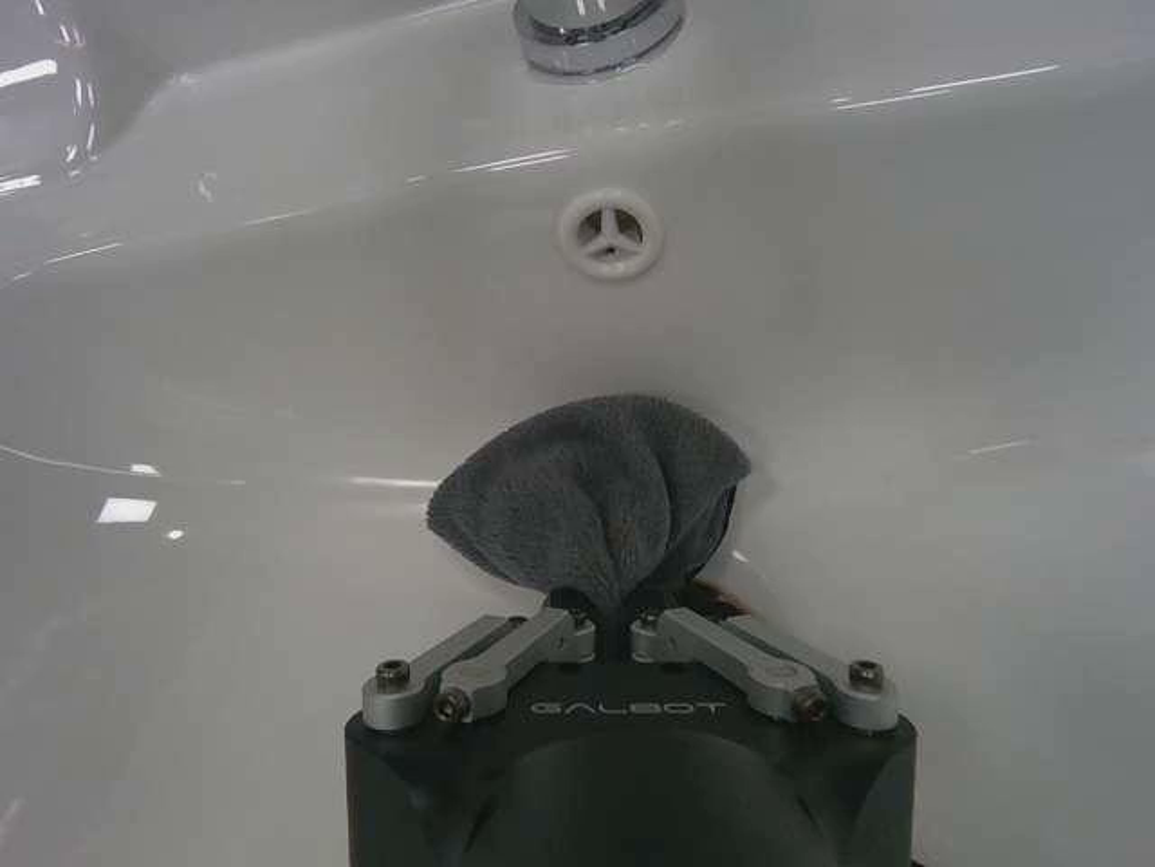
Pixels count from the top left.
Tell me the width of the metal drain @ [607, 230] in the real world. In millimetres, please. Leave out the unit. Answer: 29
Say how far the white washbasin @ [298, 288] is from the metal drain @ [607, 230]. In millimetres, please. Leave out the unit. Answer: 100
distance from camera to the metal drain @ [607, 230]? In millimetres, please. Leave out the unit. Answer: 197
